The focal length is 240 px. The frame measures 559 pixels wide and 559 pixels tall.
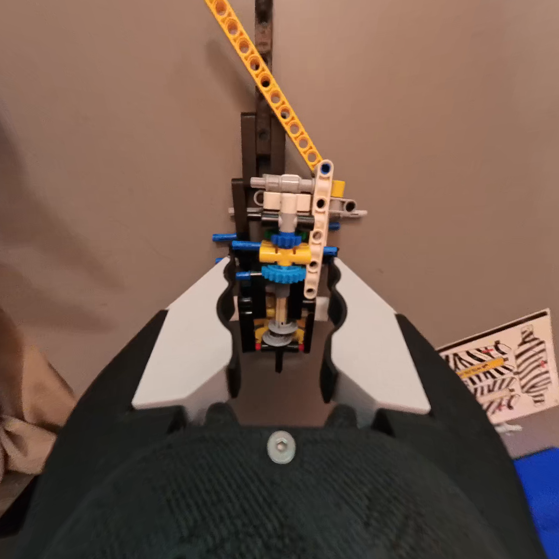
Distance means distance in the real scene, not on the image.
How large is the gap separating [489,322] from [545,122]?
0.136 m

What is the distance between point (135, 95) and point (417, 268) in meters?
0.208

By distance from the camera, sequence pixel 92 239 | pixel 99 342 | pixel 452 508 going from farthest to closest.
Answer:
pixel 99 342 → pixel 92 239 → pixel 452 508

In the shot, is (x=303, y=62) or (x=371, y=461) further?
(x=303, y=62)

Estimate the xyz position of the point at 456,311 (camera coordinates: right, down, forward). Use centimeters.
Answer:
(13.6, 2.4, 18.6)

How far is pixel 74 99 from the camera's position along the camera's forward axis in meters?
0.139

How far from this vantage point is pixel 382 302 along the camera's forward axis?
0.096 meters

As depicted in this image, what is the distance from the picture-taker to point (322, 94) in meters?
0.139

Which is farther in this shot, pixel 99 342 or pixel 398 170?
pixel 99 342

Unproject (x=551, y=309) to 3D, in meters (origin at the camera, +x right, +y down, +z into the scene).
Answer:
(0.210, 0.023, 0.185)

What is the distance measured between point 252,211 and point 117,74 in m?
0.103

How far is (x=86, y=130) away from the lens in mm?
144

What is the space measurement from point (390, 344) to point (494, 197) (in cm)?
15.3

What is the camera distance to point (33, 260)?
170mm

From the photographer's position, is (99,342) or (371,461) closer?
(371,461)

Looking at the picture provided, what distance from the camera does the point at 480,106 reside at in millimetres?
140

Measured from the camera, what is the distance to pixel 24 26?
12.8cm

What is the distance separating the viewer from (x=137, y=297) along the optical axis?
180 mm

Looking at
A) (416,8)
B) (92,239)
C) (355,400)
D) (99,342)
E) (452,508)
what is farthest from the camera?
(99,342)

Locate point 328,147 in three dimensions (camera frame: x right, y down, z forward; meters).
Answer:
(0.030, -0.081, 0.148)

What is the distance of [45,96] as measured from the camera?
5.43 inches

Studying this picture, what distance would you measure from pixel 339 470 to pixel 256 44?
0.170 metres

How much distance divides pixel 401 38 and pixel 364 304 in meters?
0.148
